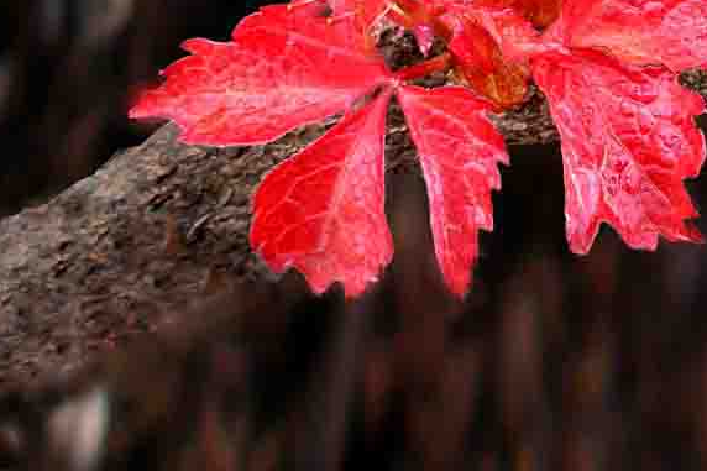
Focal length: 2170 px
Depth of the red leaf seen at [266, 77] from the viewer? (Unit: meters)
approx. 0.229 m
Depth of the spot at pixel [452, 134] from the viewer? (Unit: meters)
approx. 0.229 m
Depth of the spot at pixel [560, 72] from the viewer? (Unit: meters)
approx. 0.223 m
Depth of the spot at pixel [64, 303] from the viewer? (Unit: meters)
approx. 0.281 m
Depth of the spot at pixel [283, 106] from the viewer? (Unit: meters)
approx. 0.229 m
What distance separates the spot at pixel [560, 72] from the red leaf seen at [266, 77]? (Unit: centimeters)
approx. 3.1 cm
